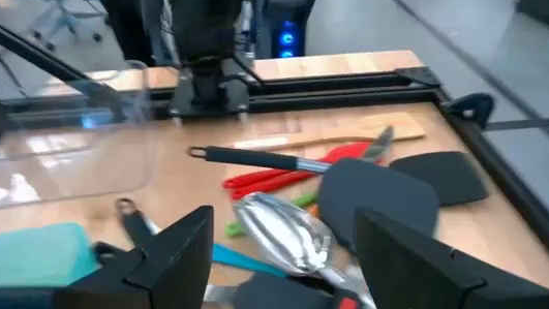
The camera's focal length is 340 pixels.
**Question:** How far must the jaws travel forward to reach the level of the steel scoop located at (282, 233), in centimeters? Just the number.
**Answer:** 19.7

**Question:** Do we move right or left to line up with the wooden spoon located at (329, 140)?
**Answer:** right

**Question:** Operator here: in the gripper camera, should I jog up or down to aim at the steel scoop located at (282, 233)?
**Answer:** down

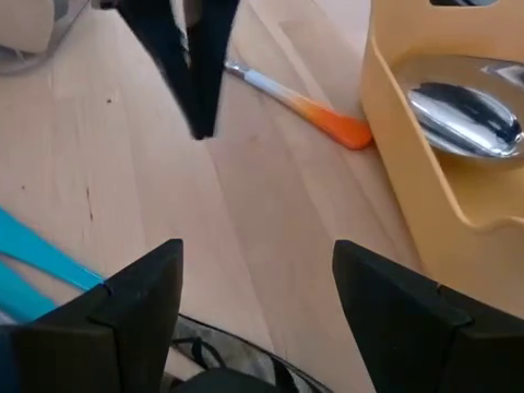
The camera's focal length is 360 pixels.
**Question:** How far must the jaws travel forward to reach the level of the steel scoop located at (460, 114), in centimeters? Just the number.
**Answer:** 10.0

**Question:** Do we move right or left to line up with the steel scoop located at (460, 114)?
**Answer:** right

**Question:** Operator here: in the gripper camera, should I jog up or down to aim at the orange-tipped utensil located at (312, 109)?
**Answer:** up

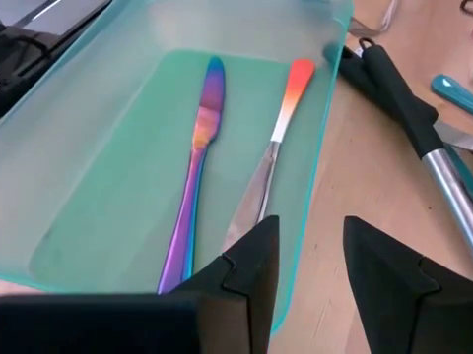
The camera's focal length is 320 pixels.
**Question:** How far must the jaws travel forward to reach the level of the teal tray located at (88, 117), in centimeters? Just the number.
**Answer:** 17.9

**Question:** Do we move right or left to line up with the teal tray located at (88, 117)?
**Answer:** left

